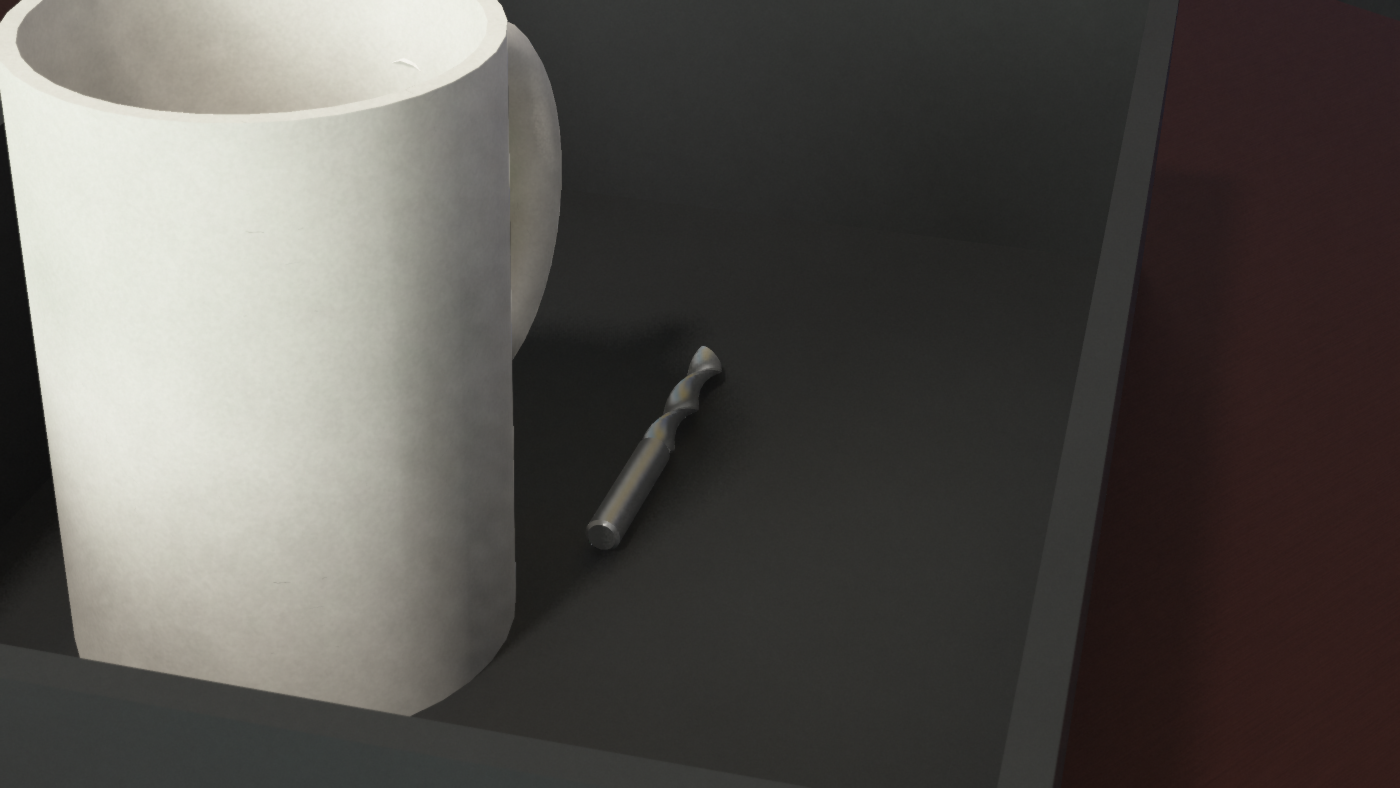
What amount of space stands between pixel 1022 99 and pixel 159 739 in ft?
0.99

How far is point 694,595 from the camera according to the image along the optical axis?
395 mm

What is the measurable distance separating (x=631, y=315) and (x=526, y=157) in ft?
0.28

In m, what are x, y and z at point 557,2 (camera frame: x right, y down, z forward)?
(-0.033, -0.091, 0.518)

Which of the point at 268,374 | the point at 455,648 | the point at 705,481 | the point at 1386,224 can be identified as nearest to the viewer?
the point at 268,374

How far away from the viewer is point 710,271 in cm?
50.5

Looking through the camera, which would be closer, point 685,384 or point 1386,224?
point 685,384

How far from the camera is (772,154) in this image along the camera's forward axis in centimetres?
52.4

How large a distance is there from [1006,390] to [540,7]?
0.479ft

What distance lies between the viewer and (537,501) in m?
0.42

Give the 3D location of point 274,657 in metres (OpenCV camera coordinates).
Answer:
(-0.066, 0.041, 0.348)

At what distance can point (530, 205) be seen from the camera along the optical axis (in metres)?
0.41

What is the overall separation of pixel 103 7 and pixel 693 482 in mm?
142

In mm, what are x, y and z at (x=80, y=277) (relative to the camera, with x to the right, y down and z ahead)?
(-89, -17, 323)

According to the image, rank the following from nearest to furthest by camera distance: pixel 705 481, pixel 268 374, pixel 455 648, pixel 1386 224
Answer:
1. pixel 268 374
2. pixel 455 648
3. pixel 705 481
4. pixel 1386 224

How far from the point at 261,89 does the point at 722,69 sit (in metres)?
0.16

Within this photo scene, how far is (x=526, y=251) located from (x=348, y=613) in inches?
3.60

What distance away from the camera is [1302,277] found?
51.8cm

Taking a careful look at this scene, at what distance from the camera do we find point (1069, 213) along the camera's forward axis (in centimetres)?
51.3

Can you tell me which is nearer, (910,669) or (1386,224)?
(910,669)

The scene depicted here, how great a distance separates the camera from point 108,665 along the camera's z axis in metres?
0.26

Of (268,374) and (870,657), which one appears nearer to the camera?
(268,374)

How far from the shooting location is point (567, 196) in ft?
1.76
